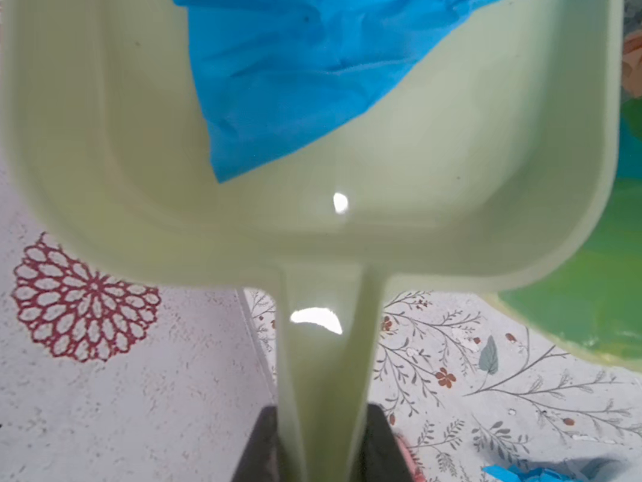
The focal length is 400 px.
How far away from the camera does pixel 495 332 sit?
380mm

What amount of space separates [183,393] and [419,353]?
1.015ft

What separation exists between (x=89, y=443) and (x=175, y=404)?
0.102 meters

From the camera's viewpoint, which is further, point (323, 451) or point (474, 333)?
point (474, 333)

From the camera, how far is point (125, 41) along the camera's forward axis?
95 mm

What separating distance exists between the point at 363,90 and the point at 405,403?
39.6cm

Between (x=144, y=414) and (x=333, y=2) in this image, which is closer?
(x=333, y=2)

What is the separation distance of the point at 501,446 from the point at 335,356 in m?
0.376

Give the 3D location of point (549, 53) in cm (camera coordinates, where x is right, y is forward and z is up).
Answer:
(6.1, 10.5, 4.8)

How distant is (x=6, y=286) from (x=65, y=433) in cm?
16.1

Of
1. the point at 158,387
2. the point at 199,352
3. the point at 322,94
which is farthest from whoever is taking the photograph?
the point at 199,352

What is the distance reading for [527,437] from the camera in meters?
0.371

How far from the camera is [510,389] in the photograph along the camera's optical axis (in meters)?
0.376

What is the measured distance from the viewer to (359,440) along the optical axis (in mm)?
85

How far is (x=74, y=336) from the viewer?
479 mm

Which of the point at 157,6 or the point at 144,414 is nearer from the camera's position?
the point at 157,6

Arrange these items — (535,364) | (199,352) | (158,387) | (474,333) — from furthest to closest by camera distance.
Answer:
1. (199,352)
2. (158,387)
3. (474,333)
4. (535,364)

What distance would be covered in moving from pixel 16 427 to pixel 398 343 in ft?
1.261

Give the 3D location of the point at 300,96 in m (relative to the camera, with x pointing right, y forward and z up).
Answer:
(-0.006, 0.105, 0.036)

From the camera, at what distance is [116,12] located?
0.308 feet

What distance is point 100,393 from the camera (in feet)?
1.559

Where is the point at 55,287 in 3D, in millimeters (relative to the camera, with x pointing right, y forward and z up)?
(-311, 482, -48)

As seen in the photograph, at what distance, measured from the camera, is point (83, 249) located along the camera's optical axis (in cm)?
7.4
